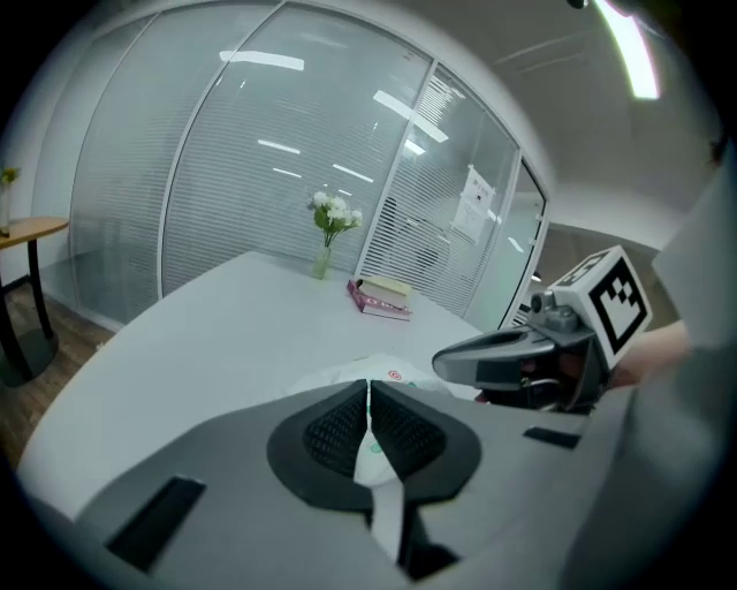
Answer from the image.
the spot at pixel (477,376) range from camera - 11.9 centimeters
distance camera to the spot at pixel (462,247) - 118.3 centimeters
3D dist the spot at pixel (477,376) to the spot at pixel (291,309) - 35.1 centimeters
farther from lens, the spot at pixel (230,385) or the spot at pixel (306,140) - the spot at pixel (306,140)
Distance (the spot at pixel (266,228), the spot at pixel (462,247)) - 127.6 centimeters
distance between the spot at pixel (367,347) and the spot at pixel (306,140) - 96.2 centimeters
